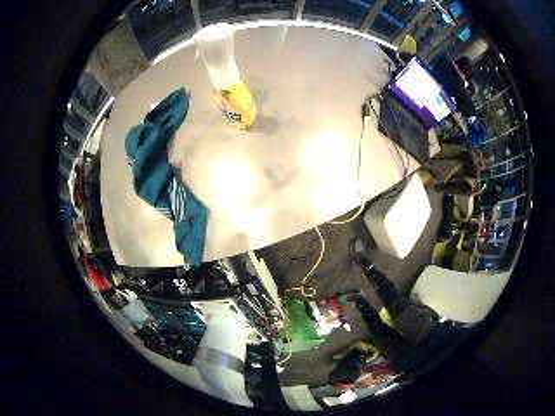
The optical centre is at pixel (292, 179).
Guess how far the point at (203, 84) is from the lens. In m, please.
Somewhere near 0.332 metres.
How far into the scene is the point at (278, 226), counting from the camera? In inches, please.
Roughly 12.0 inches.
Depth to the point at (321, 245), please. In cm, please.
Maybe 99.6 centimetres.
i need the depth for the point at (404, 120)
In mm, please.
The camera is 452 millimetres from the point at (404, 120).
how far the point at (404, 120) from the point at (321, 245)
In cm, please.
Best guess: 103.8 centimetres.
